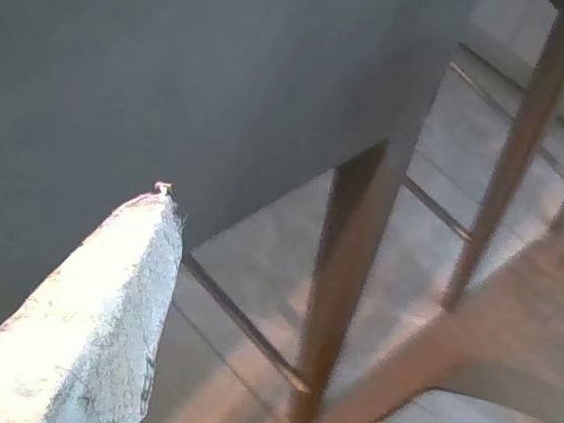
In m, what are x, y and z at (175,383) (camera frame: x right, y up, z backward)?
(-0.141, -0.234, -0.924)

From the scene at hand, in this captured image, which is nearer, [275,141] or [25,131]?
[25,131]

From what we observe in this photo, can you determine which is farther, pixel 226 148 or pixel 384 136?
pixel 384 136

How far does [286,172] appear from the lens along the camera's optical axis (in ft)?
1.31

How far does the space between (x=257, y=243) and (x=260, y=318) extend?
0.15 meters

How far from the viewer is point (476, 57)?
5.099ft

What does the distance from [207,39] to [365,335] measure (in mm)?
827

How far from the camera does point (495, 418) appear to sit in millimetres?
668

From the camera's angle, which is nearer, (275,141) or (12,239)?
(12,239)

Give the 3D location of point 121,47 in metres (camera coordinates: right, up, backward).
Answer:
(-0.052, 0.055, -0.237)

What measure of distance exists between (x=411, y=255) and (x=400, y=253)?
1.9 centimetres

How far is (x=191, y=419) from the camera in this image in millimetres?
887

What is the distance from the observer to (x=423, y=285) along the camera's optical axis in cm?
112.2

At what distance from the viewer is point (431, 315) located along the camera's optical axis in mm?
1079

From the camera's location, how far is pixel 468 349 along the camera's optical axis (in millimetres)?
1047

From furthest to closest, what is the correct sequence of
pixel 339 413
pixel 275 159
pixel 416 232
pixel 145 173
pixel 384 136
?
1. pixel 416 232
2. pixel 339 413
3. pixel 384 136
4. pixel 275 159
5. pixel 145 173

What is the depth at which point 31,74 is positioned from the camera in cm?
22.0

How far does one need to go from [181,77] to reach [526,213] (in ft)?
3.81

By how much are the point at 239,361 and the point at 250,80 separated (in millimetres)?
711

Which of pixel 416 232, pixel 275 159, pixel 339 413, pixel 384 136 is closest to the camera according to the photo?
pixel 275 159

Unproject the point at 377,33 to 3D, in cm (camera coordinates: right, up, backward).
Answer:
(5.2, 9.4, -35.5)

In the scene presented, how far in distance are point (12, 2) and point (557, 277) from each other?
3.849 feet

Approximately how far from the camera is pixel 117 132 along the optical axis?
0.27 m
